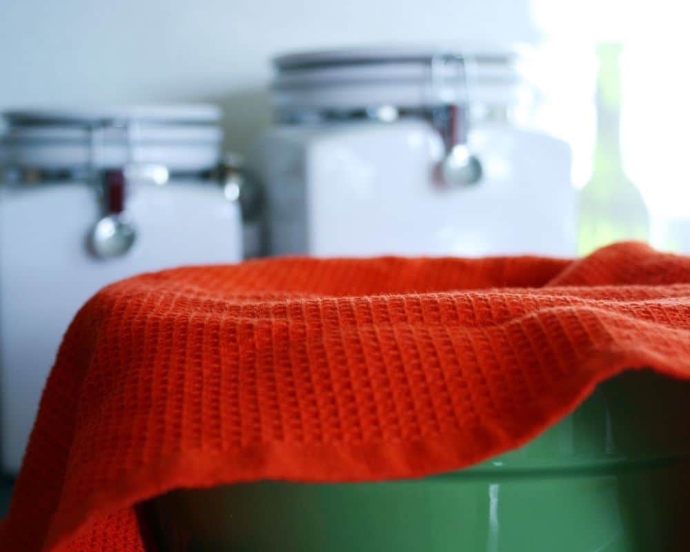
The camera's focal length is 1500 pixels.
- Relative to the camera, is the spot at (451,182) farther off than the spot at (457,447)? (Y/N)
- Y
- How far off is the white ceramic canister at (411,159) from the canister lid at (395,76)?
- Estimated: 37 mm.
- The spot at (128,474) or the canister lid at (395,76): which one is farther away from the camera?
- The canister lid at (395,76), it's more distant.
